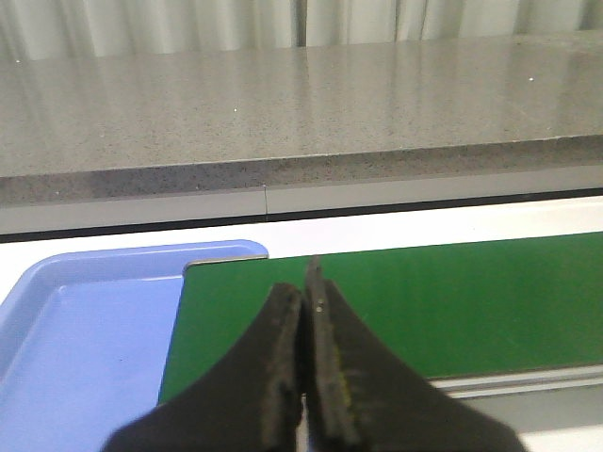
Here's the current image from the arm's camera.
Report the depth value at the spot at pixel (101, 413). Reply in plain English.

About 37.4 centimeters.

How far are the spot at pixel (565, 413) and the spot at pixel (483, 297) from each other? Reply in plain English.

I'd say 10.2 centimeters.

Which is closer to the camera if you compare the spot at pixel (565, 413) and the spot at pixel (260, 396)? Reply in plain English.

The spot at pixel (260, 396) is in front.

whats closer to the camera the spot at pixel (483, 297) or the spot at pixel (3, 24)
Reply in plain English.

The spot at pixel (483, 297), by the look of it.

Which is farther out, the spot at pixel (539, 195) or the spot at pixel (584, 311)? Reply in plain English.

the spot at pixel (539, 195)

